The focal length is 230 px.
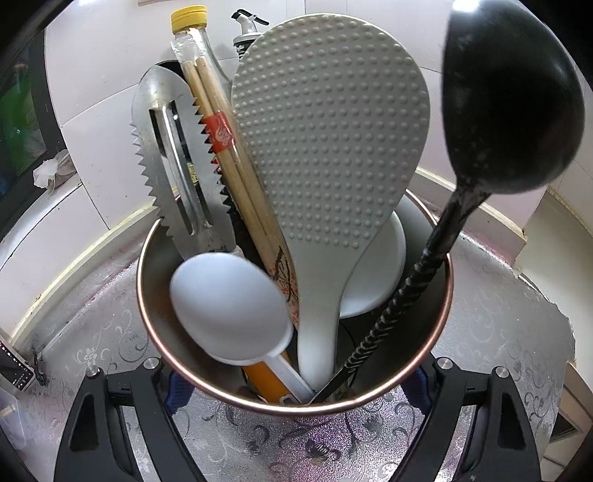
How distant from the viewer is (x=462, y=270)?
0.243 metres

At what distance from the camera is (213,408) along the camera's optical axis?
0.153m

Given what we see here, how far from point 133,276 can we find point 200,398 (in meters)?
0.187

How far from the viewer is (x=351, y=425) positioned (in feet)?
0.473

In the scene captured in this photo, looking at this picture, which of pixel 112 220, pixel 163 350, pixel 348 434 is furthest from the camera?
pixel 112 220

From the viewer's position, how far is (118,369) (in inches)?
6.44

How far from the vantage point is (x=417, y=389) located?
0.214 ft

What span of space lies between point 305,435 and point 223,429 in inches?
2.75

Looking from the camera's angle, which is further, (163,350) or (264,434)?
(264,434)

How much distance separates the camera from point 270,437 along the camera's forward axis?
0.138 m

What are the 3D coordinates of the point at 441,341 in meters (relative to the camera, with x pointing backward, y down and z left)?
(-0.187, 0.097, -0.155)

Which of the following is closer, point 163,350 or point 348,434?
point 163,350

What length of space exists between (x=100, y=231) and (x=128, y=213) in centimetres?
5.0

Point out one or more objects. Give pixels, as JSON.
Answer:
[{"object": "metal holder", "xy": [443, 297]}]

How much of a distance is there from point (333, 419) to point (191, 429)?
126 mm

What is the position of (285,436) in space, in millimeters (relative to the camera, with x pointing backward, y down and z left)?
(-139, 155, 8)

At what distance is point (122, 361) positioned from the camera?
0.172 m

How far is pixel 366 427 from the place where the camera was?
0.463ft
